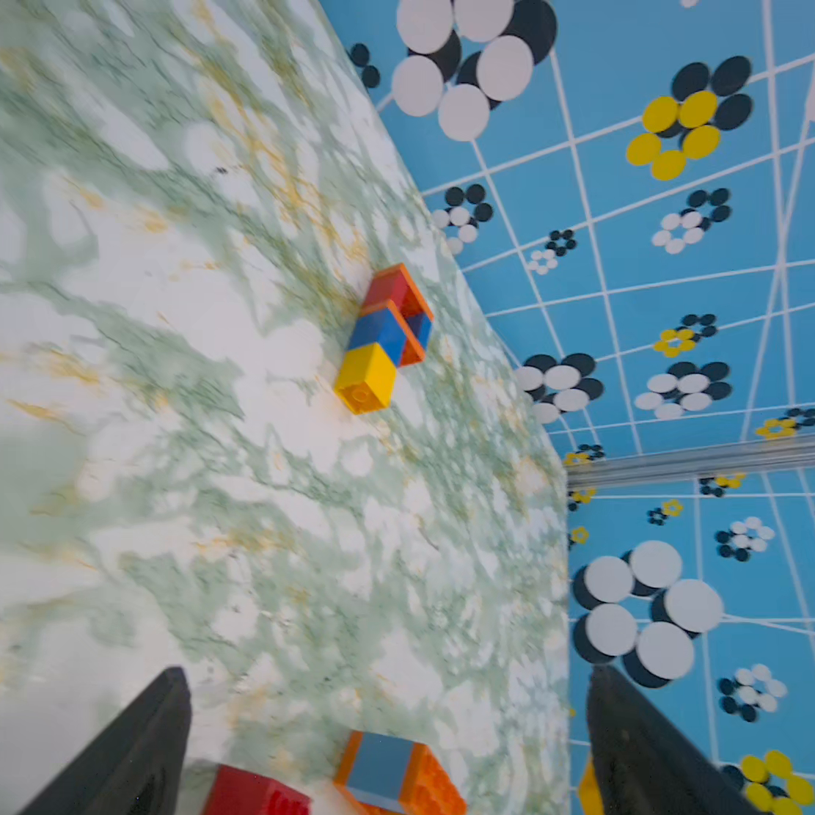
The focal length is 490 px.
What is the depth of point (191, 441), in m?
0.270
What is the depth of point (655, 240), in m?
0.627
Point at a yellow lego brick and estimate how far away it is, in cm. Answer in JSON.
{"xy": [367, 368], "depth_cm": 37.6}
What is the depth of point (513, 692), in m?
0.594
